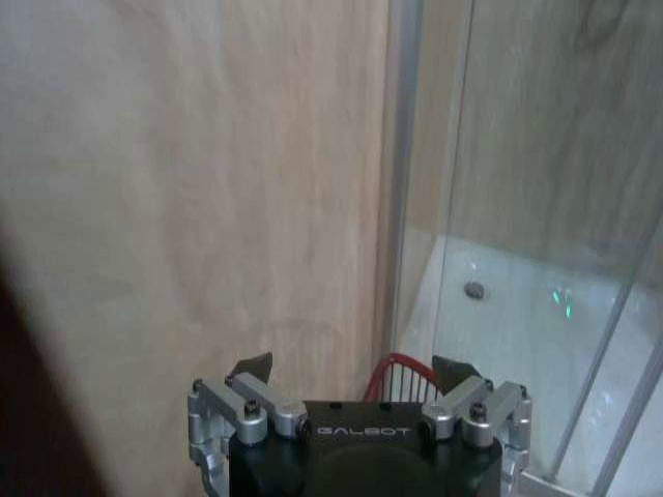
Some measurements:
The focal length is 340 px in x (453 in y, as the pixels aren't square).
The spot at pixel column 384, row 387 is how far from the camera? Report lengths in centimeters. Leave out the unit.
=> 61.8
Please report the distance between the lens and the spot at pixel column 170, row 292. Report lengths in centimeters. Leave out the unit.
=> 19.6
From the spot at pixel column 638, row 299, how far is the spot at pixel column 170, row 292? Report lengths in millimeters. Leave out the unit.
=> 612
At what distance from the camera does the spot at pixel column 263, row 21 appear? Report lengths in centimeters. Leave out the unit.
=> 22.2
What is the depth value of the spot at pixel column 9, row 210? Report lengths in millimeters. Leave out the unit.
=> 124
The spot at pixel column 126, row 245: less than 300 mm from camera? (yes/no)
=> Yes
